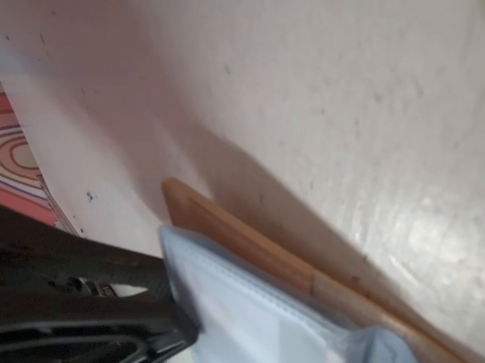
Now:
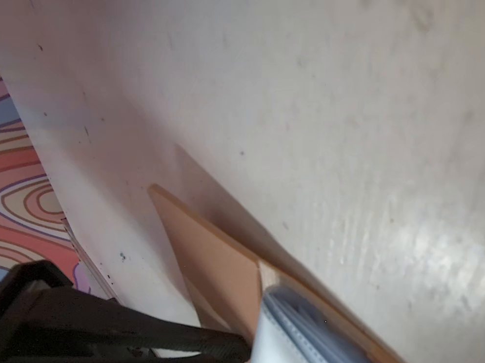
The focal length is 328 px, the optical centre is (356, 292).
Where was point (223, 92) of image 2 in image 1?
out of view
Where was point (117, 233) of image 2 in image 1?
[82, 167]
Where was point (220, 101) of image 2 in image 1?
out of view
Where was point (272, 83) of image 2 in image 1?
out of view
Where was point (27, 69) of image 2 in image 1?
out of view
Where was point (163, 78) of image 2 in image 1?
out of view
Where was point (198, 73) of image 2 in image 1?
out of view
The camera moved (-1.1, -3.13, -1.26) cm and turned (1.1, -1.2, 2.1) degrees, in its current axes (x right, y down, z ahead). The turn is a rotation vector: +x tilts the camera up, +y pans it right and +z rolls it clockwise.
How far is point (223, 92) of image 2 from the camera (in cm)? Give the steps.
Match in image 1: out of view, so can't triangulate
Estimated depth ≈ 8.8 cm
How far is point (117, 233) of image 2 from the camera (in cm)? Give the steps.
Match in image 1: (82, 167)
Lens distortion: small, but non-square pixels can throw off triangulation
Estimated depth ≈ 26.9 cm
